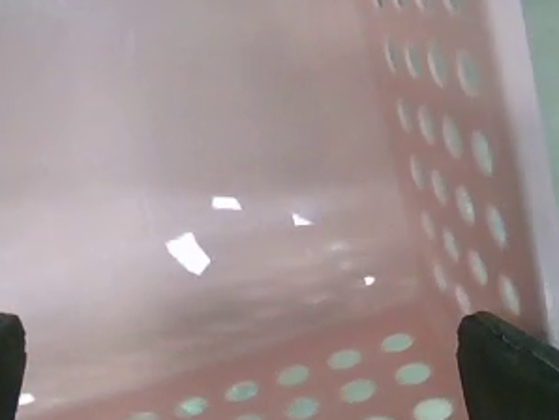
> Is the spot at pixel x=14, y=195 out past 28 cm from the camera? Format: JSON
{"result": false}
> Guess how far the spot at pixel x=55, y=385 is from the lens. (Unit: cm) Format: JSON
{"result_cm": 21.7}
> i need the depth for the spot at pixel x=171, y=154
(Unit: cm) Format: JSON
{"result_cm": 20.1}
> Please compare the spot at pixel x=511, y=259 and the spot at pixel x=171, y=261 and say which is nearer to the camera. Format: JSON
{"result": "spot at pixel x=511, y=259"}
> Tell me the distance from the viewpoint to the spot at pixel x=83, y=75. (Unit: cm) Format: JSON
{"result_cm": 19.3}
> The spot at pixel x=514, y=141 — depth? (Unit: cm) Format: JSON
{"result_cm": 13.4}
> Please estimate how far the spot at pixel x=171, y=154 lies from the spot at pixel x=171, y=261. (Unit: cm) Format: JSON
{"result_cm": 3.1}
